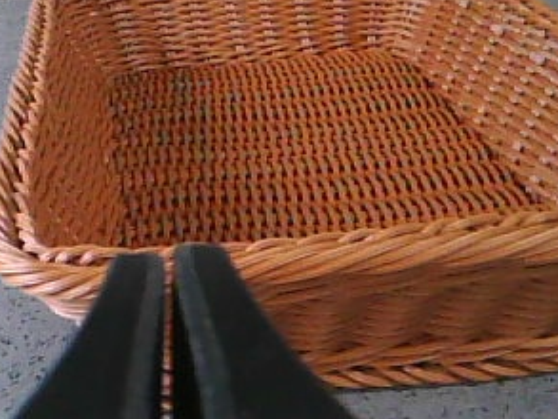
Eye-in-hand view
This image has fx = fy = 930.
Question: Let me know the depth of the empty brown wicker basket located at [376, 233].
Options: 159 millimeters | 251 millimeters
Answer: 251 millimeters

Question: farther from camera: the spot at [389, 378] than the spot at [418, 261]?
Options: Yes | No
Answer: Yes

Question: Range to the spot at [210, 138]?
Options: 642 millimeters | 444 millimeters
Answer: 444 millimeters

